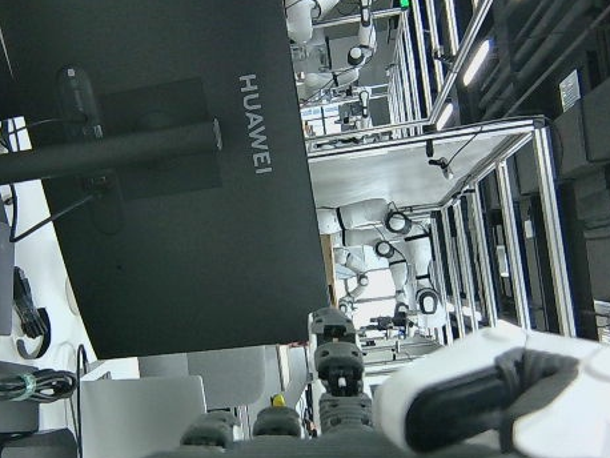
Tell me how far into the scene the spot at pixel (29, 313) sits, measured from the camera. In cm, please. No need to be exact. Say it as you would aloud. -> seventy-eight centimetres
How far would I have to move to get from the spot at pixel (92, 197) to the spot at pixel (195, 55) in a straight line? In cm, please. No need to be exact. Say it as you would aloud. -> twenty centimetres
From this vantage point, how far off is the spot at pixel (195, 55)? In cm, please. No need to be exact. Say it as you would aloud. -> sixty-seven centimetres
